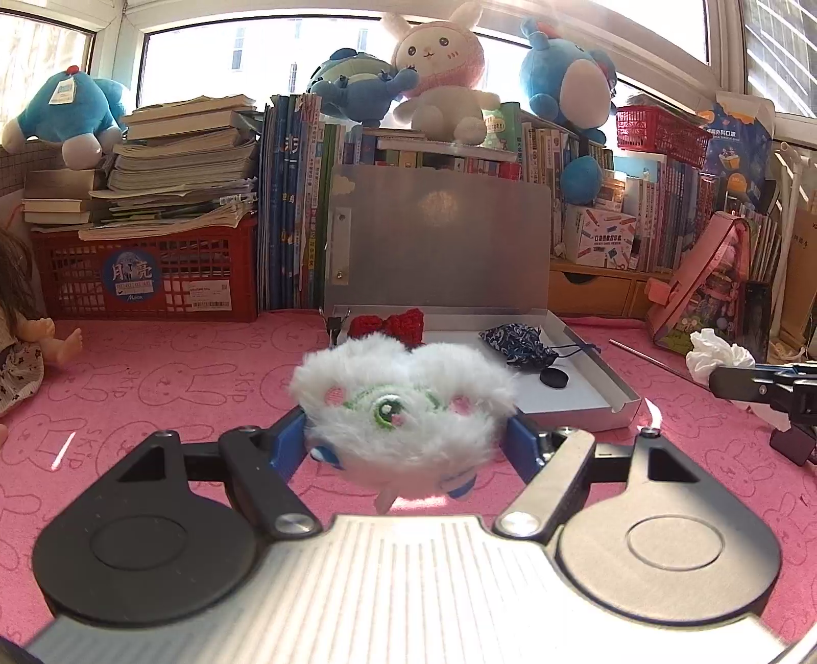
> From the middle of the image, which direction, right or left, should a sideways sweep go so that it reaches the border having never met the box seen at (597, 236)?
left
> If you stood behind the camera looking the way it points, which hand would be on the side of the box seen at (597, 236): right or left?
right
